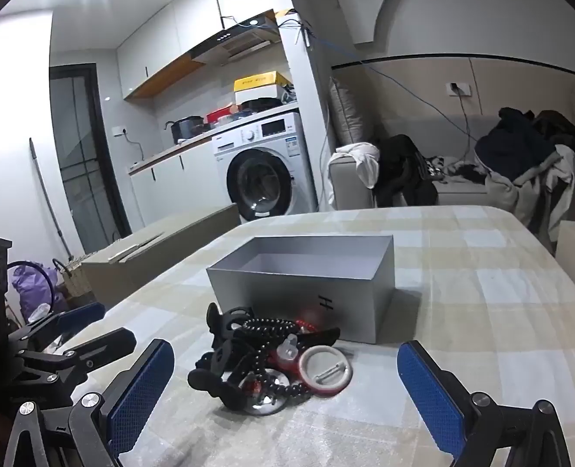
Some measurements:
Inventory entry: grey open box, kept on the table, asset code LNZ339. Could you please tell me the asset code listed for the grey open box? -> Asset code LNZ339
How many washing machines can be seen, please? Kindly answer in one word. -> One
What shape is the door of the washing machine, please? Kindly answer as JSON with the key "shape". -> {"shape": "round"}
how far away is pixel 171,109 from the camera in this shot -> 239.5 centimetres
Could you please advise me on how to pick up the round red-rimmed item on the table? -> Grip it gently by its rim and move the dark item next to it aside if it gets in the way.
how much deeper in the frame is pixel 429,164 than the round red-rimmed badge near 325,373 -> 109.6 centimetres
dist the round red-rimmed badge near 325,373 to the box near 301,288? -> 7.6 centimetres
